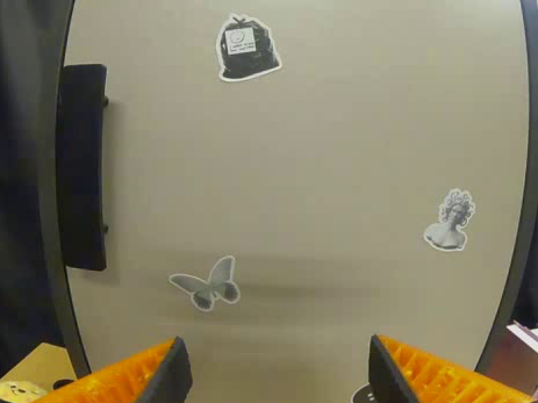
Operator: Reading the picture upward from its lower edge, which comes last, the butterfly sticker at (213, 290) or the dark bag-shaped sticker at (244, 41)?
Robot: The dark bag-shaped sticker.
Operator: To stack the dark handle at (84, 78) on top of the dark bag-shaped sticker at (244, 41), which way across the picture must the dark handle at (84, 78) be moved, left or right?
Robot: Right.
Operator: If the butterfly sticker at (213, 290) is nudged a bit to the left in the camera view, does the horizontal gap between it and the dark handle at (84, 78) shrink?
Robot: Yes.
